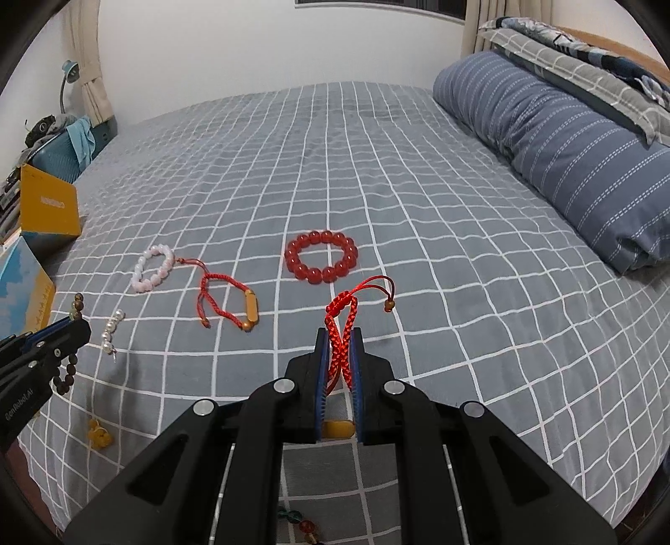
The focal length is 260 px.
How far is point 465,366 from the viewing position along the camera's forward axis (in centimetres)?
17.3

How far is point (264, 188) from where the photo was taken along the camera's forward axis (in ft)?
1.237

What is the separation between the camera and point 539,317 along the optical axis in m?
0.195

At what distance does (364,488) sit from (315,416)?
112 mm

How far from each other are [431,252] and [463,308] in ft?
0.237

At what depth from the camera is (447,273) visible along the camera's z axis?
9.31 inches

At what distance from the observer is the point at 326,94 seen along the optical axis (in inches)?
28.83

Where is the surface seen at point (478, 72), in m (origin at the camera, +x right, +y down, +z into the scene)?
(0.378, -0.553, 0.475)

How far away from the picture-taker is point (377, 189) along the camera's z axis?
366mm

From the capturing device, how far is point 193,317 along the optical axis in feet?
0.661

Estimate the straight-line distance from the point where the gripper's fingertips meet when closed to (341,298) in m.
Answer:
0.024

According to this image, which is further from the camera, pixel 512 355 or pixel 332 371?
pixel 512 355

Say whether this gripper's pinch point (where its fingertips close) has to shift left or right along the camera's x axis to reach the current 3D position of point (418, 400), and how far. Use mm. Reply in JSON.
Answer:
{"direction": "right", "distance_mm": 21}

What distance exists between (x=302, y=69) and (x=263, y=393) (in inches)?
43.79

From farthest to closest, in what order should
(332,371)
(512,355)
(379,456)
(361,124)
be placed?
(361,124) > (512,355) > (379,456) > (332,371)

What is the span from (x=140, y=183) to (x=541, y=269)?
767 millimetres

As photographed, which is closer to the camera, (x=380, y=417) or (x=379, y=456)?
(x=380, y=417)

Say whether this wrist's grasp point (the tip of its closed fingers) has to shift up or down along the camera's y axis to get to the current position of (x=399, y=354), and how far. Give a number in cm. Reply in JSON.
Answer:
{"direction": "down", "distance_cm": 2.4}

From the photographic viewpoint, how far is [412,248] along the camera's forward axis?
0.261 metres

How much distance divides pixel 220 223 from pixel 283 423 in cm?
30.6

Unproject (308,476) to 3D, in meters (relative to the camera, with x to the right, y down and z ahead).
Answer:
(-0.021, 0.128, 0.125)

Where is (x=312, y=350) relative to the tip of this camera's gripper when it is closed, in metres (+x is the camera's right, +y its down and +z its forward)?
(-0.023, 0.022, 0.057)

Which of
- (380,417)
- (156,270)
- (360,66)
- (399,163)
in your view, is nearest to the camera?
(380,417)

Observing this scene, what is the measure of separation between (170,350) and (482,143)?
0.780 meters

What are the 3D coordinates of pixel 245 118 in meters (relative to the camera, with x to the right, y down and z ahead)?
(-0.310, -0.493, 0.679)

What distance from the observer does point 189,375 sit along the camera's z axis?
0.541ft

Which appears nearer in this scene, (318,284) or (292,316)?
(292,316)
